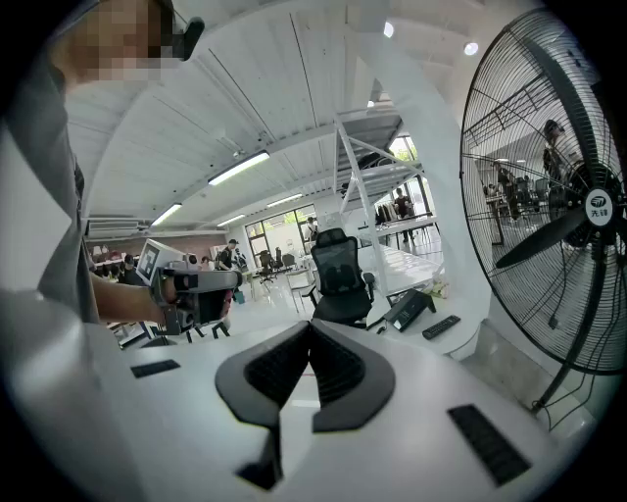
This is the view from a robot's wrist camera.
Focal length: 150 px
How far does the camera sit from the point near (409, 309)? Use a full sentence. Along the camera's viewing axis, the point near (409, 309) is 0.52 m out.
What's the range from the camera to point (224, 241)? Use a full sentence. Along the camera's viewing axis, point (224, 241) is 4.65 m out.
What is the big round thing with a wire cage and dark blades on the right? It's a large electric fan.
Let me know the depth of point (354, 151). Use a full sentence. In this image, the depth of point (354, 151) is roughly 1.35 m.
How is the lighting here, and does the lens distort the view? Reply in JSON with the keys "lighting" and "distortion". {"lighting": "bright, from ceiling lights and windows", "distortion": "strong fisheye curve with dark corners"}
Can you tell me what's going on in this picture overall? This is a wide, fisheye view of a bright, white indoor workspace with tables, office chairs and several people in the background. A person on the left is holding a handheld device, and a pair of dark gripper jaws points into the scene from the bottom. A big fan stands on the right.
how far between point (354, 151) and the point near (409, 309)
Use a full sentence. The estimated distance from the point near (409, 309) to point (354, 151) is 1.51 m.
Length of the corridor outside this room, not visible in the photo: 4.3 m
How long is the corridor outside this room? The corridor outside is 4.3 m long.
